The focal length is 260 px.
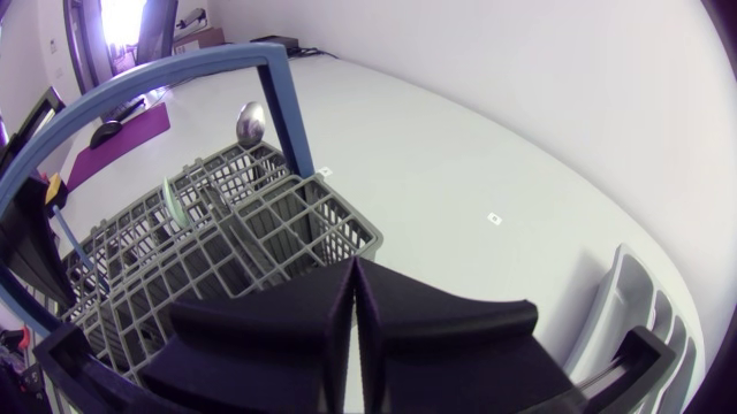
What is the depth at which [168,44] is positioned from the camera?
551 mm

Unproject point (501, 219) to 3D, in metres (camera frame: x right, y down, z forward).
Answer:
(0.184, 0.032, 0.299)

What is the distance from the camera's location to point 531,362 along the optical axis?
0.03 metres

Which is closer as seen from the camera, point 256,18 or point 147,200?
point 147,200

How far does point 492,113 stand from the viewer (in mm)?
499

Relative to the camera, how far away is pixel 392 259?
10.27 inches

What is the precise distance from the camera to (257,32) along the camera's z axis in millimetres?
1163

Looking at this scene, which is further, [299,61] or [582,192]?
[299,61]

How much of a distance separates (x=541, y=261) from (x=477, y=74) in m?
0.41

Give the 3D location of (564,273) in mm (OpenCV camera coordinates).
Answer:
(252, 97, 235)

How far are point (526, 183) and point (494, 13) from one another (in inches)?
13.44

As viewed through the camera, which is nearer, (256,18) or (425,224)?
(425,224)

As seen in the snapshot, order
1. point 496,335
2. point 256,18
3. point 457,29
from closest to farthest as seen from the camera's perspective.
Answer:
1. point 496,335
2. point 457,29
3. point 256,18

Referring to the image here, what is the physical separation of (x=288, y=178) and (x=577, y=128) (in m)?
0.51

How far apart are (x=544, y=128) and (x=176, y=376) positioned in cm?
58.3

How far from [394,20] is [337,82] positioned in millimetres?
226

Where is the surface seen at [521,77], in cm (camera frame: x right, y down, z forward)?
(32.2, -23.0, 40.7)

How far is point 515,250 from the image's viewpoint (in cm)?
26.5

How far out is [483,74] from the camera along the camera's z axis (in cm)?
47.1

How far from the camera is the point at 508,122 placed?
1.568ft

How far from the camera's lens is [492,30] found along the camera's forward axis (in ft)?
1.31

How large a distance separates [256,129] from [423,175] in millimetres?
243

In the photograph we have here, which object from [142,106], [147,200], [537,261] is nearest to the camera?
[147,200]
